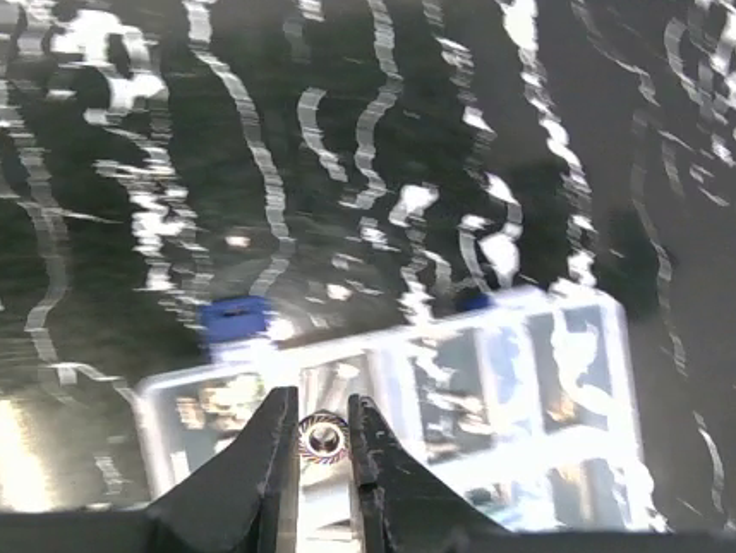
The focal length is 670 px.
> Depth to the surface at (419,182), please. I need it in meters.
Close to 0.309 m.
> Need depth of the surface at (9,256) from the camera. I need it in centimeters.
That's 26.1 cm.
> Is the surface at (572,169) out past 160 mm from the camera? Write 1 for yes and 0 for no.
1
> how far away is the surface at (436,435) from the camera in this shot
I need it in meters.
About 0.305 m from the camera.
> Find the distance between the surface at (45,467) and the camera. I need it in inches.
It's roughly 10.2 in from the lens.
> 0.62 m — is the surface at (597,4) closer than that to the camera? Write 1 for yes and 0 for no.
1
